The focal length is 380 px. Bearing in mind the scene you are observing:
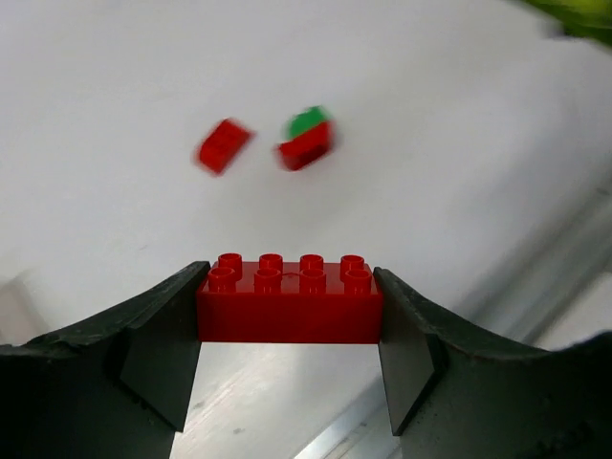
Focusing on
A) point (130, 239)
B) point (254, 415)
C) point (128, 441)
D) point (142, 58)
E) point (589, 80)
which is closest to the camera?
point (128, 441)

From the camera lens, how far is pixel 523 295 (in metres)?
0.347

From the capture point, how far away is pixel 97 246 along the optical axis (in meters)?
0.379

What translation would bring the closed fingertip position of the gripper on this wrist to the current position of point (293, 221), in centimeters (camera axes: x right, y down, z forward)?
(-0.7, -2.8, 22.5)

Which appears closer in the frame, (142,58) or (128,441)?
(128,441)

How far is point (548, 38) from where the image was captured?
1.402ft

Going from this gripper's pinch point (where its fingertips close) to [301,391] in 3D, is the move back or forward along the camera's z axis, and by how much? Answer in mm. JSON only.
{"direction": "forward", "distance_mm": 175}

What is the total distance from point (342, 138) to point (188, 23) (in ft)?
0.846

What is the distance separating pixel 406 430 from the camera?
0.099 metres

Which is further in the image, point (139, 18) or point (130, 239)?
point (139, 18)

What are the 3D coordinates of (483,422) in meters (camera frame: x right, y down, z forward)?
(0.029, 0.031, 0.061)

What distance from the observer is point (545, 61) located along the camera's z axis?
417mm

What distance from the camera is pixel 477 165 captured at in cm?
38.2

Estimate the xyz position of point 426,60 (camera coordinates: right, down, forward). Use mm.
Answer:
(137, -197, 427)

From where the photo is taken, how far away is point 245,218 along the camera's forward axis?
37.9 centimetres

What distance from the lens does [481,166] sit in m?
0.381

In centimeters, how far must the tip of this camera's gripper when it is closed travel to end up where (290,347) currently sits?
20.6

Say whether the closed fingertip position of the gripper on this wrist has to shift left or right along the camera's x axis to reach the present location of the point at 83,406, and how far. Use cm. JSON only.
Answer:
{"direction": "left", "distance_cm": 3.3}

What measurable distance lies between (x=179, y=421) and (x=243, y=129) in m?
0.336

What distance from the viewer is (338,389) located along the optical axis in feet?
1.060

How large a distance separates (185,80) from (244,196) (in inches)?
6.73

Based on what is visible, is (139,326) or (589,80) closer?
(139,326)

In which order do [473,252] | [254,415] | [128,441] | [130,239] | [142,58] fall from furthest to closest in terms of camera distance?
[142,58], [130,239], [473,252], [254,415], [128,441]

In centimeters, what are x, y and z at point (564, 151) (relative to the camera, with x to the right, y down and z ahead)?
(26.6, -8.4, 38.1)

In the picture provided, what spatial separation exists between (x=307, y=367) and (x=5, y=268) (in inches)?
12.67

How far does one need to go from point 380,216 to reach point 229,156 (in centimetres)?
16.8

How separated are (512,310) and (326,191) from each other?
8.16 inches
